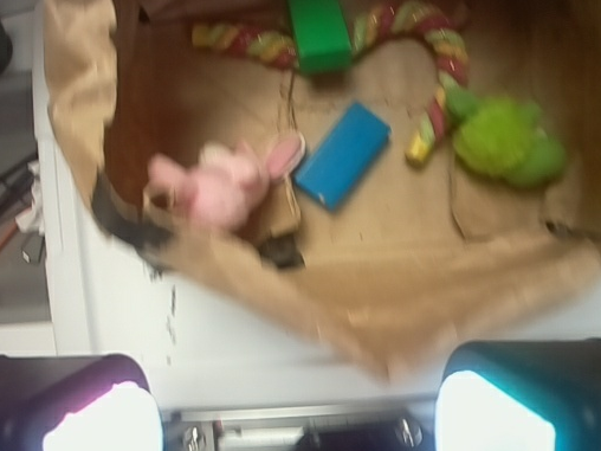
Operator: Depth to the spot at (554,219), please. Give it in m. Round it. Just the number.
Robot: 0.24
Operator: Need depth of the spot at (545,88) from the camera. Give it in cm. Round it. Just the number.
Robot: 25
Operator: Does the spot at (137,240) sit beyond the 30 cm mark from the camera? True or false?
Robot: False.
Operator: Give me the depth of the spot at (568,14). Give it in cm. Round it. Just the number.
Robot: 23
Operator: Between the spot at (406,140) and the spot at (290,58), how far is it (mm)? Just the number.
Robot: 91
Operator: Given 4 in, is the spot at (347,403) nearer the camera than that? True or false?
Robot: False.
